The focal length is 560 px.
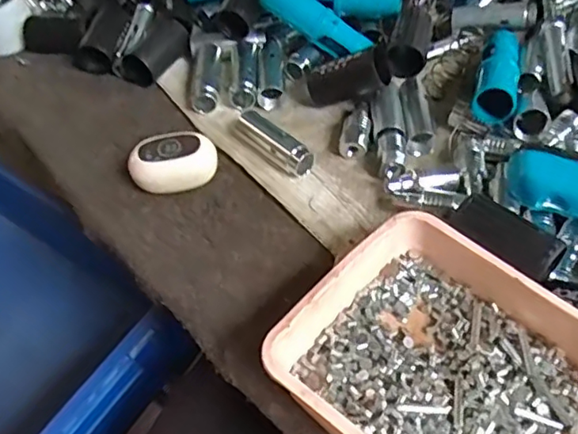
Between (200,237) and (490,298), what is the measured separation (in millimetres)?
202

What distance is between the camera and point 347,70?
0.468 meters

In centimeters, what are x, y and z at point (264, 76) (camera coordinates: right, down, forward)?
(-2.2, -12.5, 50.1)

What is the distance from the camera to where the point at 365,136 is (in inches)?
17.66

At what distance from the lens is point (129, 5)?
1.906 ft

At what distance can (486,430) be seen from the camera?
0.296 meters

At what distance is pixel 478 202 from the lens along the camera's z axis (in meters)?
0.346

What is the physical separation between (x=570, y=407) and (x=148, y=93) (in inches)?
16.52

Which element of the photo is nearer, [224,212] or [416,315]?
[416,315]

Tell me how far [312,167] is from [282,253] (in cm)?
8.4

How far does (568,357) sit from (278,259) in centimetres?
18.9

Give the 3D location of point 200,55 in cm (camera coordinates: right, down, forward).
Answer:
(-8.3, -15.1, 52.8)

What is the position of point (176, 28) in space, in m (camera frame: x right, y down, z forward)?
(-0.108, -0.182, 0.545)

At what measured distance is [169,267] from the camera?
398 mm

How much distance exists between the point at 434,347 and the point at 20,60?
1.636 feet

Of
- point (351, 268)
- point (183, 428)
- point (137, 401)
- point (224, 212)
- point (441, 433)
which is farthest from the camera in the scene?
point (137, 401)

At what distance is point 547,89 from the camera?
1.562 feet

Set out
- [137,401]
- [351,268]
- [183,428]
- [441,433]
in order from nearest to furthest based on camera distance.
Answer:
[441,433]
[351,268]
[183,428]
[137,401]

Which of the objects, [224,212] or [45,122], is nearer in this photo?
[224,212]

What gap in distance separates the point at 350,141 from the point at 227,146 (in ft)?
0.337

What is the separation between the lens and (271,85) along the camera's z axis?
0.489 meters

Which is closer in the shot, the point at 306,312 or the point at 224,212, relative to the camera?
the point at 306,312

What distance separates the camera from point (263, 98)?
1.620 feet
